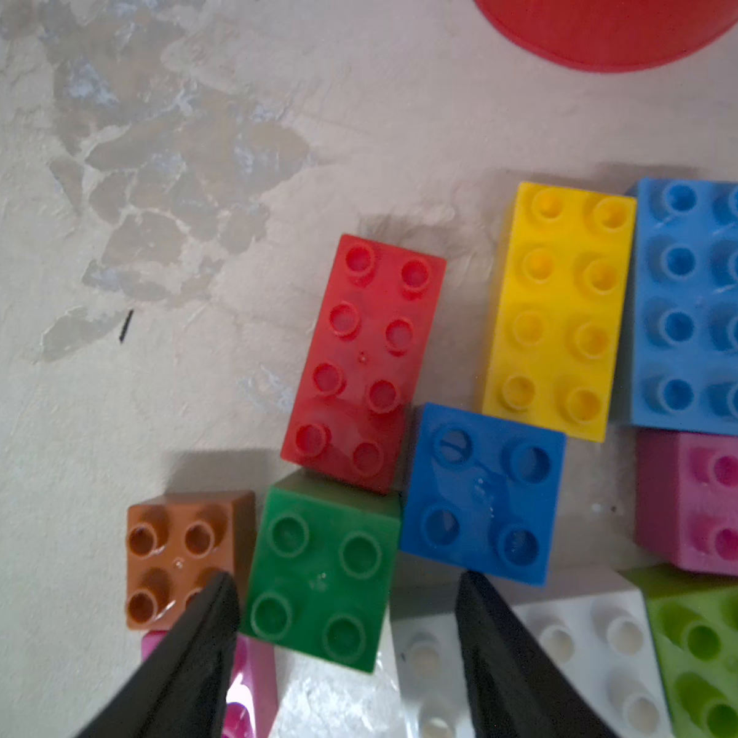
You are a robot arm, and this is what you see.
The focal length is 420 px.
(1) What's the z-distance of the red brick at (363,365) from the camera? No need to be exact. Reply in plain English.
Solution: Depth: 12 cm.
(2) From the camera's point of view, is the red pen cup at (612,31) or the dark green brick at (321,569) farther away? Reply in plain English.
Solution: That would be the red pen cup.
(3) To grasp the square blue brick at (481,492), what opening width is needed? No need to be exact. Reply in plain English.
Solution: Somewhere near 3 cm.
(4) I'm wondering how far the yellow brick at (558,309) is from the pink brick at (259,677). No need to be exact. Reply in plain English.
Solution: 13 cm
(5) Please tell me the depth of the orange brick at (179,555) as seen from the camera. No need to be exact. Reply in plain English.
Solution: 12 cm, roughly.
